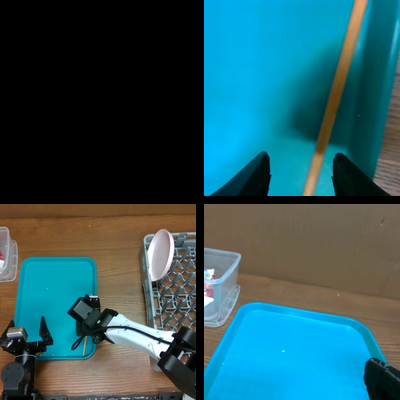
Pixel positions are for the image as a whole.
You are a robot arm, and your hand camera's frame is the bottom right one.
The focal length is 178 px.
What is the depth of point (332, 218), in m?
0.505
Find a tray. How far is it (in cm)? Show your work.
Location: (291, 351)
Edges: (215, 350), (381, 350)
Span in pixels = 381 - 215 = 166 px
Physical span ≈ 31.1 cm
Distance from the camera = focal length * physical span / span in pixels = 178 * 31.1 / 166 = 33.3 cm
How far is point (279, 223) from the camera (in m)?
0.523
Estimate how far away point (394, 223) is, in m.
0.501
